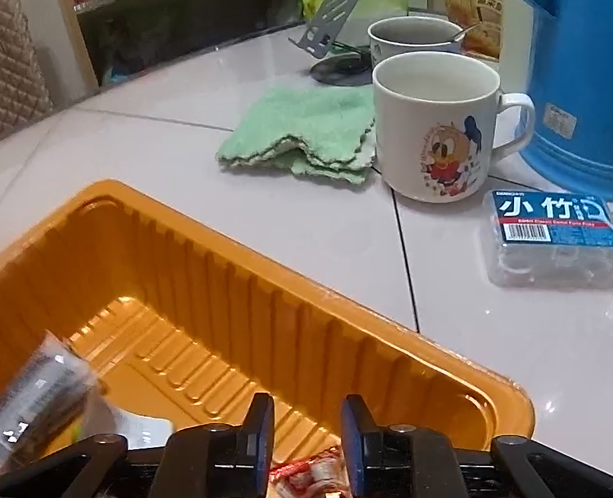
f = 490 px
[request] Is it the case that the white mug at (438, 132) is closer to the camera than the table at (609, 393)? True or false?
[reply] false
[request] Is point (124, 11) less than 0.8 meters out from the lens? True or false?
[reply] false
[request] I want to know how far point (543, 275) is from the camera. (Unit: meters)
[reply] 0.274 meters from the camera.
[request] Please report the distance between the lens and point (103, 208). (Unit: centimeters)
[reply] Close to 28.4 centimeters.
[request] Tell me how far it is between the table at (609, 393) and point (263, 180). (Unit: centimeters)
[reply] That's roughly 28.5 centimeters.
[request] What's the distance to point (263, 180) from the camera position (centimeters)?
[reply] 38.7 centimeters or so.
